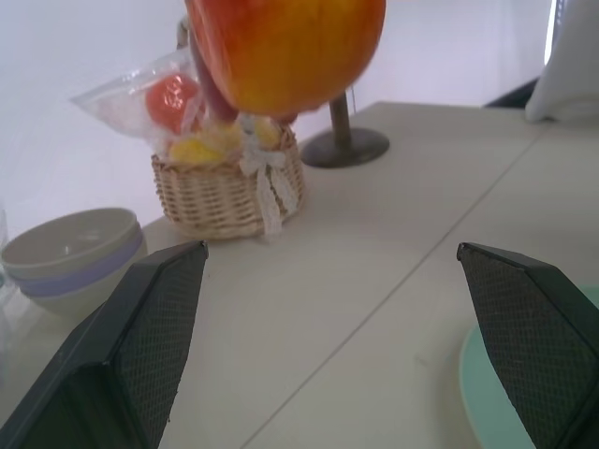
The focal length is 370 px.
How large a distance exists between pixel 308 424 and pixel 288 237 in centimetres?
24.0

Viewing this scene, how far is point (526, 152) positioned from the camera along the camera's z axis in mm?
541

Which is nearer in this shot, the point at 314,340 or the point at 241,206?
the point at 314,340

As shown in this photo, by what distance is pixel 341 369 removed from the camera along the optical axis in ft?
0.943

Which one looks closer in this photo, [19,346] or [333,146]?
[19,346]

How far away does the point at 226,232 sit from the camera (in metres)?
0.476

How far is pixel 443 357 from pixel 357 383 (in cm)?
6.8

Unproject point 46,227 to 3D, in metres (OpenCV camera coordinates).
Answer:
(-0.298, 0.002, 0.431)

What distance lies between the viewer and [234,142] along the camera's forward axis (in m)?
0.439

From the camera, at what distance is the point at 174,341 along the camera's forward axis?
0.076m

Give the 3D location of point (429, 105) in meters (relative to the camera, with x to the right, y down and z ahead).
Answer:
(0.283, -0.266, 0.809)

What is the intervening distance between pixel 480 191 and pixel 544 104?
28.0 centimetres

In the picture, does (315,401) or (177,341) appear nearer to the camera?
(177,341)

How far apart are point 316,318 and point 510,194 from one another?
0.972 ft

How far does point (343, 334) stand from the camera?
31.8cm

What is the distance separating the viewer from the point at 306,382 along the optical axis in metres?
0.283

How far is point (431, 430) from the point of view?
232 millimetres

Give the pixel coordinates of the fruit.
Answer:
(285, 49)
